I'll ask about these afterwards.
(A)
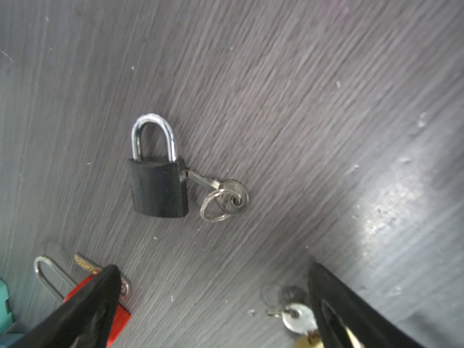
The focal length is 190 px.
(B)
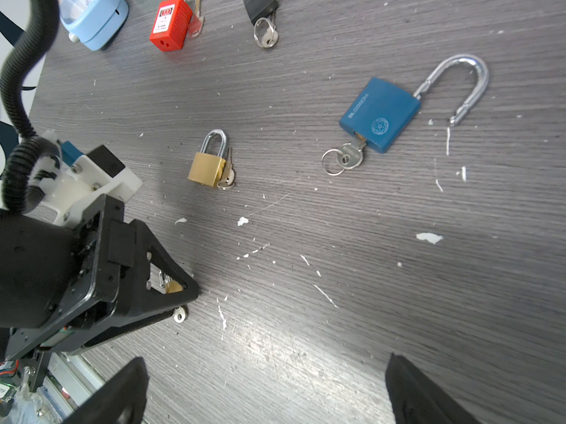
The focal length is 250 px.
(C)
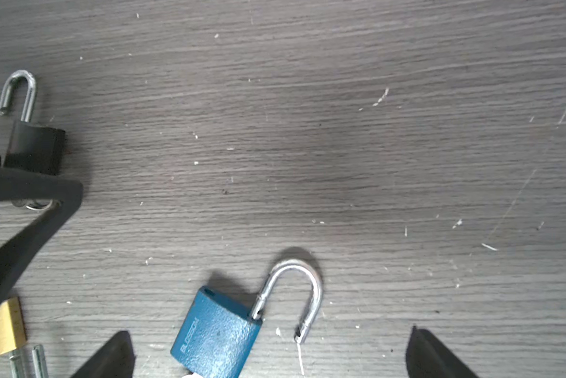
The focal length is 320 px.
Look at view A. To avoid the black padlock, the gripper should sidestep right.
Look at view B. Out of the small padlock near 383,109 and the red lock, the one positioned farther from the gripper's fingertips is the red lock.
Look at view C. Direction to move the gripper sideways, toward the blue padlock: left.
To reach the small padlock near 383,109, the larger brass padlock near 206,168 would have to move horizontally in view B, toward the right.
